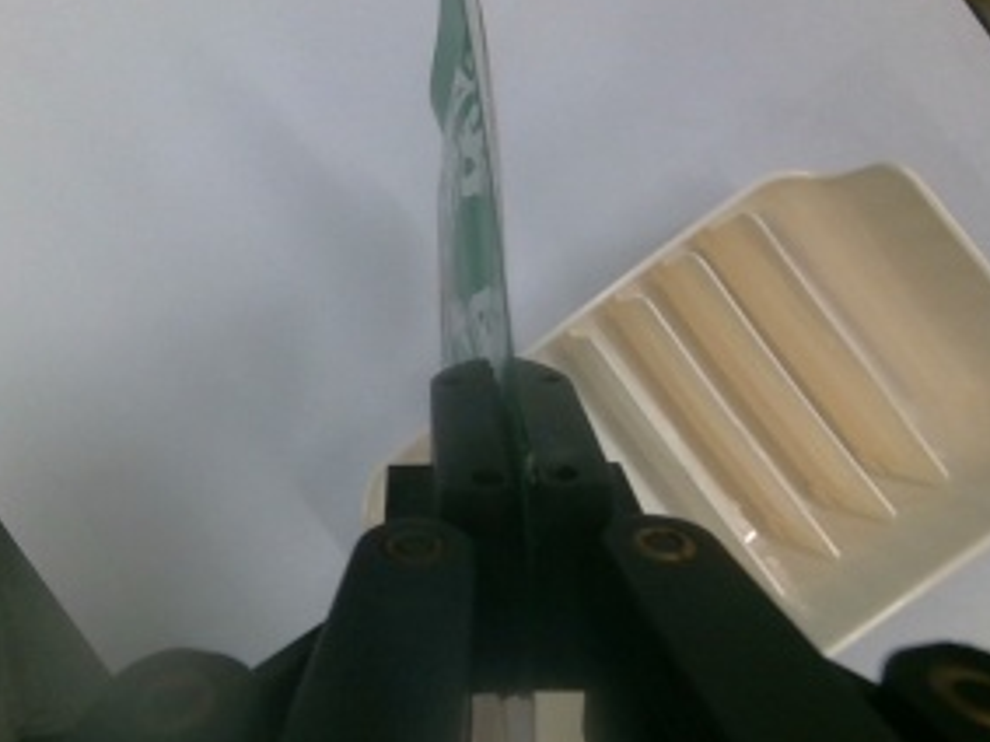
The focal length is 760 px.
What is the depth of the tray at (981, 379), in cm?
26.7
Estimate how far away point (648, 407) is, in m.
0.334
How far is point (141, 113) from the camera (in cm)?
35.5
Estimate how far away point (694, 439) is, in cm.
33.7
